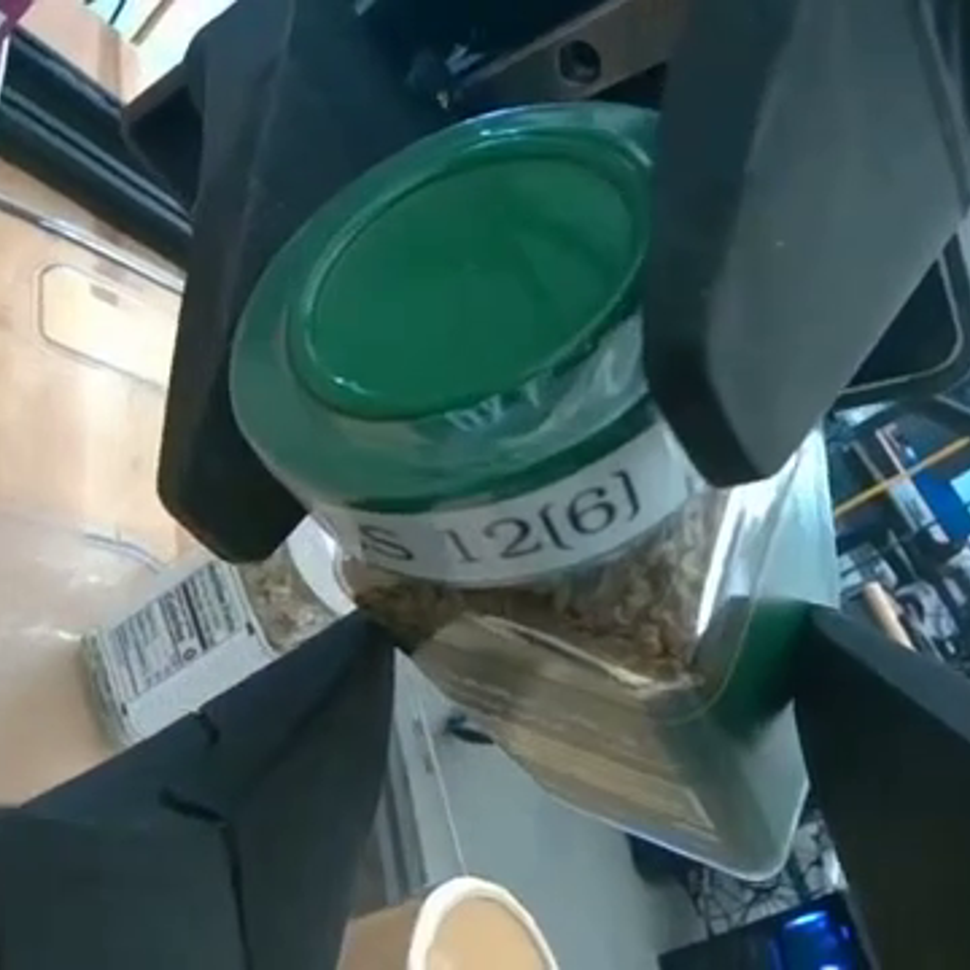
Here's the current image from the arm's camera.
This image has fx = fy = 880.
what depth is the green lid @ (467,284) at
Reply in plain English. The camera's distance to the green lid @ (467,284) comes out to 70 mm.
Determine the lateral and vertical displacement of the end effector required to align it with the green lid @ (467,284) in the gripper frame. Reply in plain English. The lateral and vertical move bringing the gripper in line with the green lid @ (467,284) is 15 mm left and 46 mm up.
